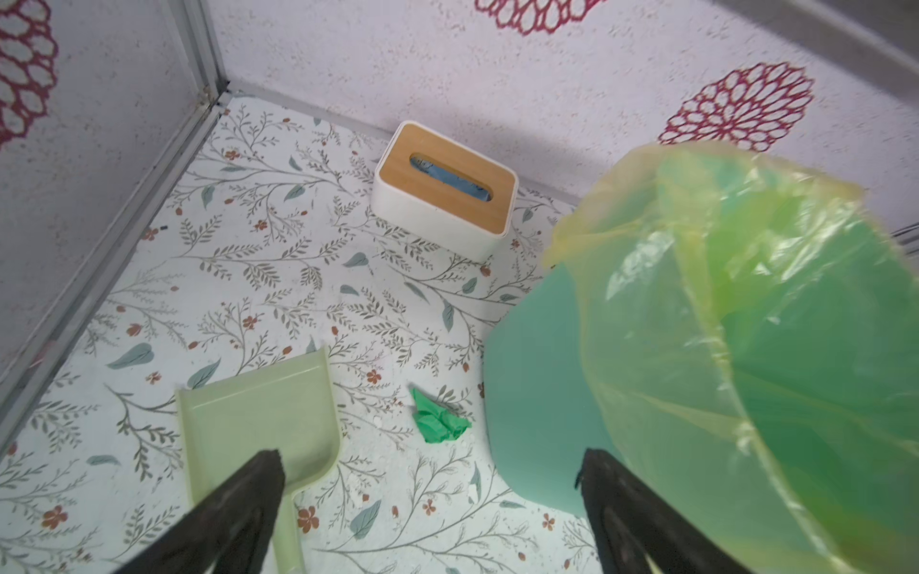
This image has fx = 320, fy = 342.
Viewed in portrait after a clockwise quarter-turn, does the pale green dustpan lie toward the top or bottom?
Top.

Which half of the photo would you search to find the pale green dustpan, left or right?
Left.

